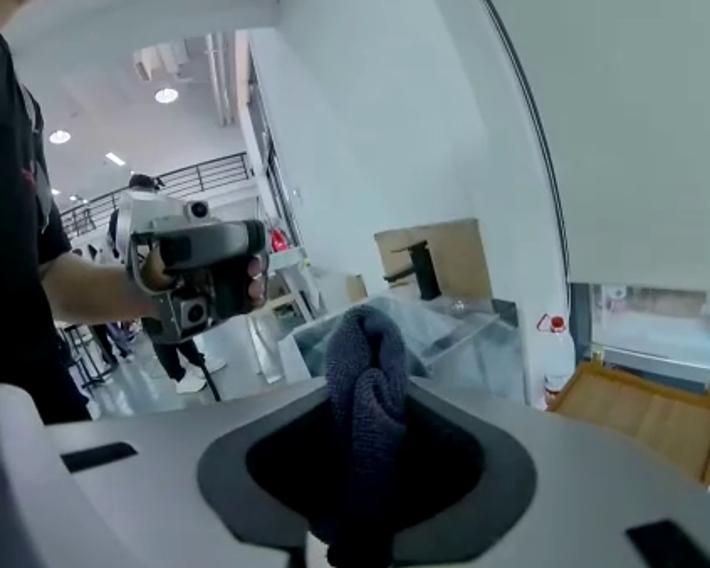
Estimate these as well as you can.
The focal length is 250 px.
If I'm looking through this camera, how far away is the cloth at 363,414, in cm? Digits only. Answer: 8
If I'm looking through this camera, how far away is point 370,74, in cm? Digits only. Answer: 76
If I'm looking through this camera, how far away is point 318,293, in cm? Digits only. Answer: 181
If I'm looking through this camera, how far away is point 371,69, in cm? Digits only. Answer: 73
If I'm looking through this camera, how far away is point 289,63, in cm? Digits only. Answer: 141
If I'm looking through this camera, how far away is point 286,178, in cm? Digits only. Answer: 266
